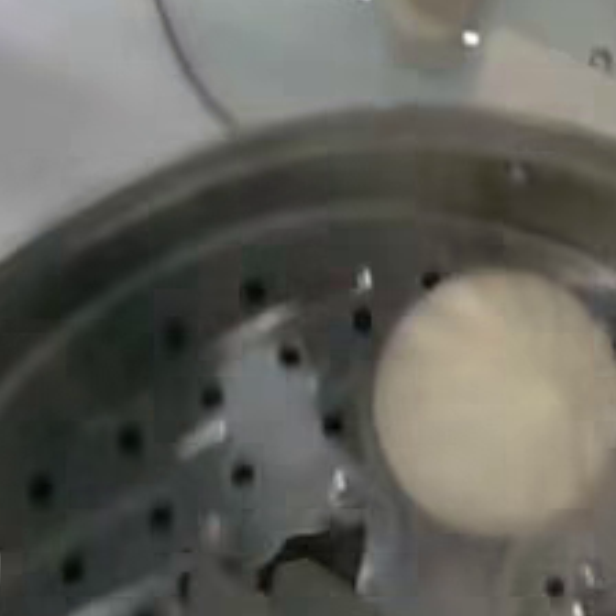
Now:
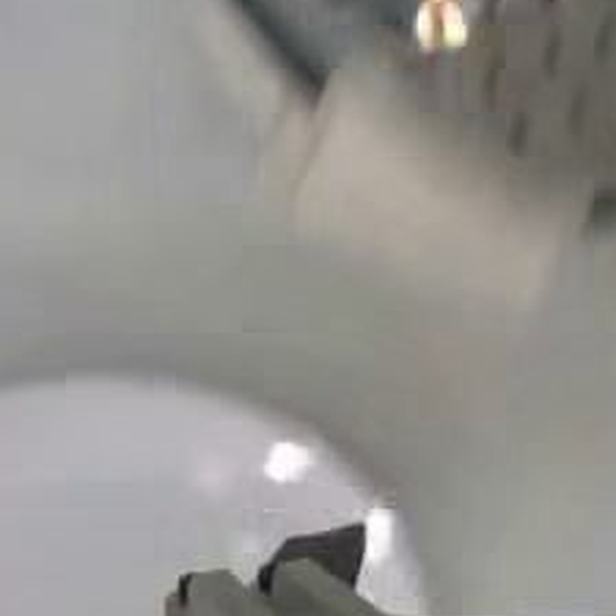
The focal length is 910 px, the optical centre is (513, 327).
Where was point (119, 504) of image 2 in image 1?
out of view
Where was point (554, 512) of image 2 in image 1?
out of view
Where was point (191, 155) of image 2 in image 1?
out of view
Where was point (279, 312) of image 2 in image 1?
out of view
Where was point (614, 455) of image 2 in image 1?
out of view
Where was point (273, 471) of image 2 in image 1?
out of view
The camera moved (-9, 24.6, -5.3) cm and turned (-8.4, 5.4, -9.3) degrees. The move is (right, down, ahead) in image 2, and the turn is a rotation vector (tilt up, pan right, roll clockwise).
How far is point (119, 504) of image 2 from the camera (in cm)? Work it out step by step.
Match in image 1: out of view, so can't triangulate
Estimated depth ≈ 40.9 cm
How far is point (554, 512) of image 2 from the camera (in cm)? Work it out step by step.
Match in image 1: out of view, so can't triangulate
Estimated depth ≈ 50.3 cm
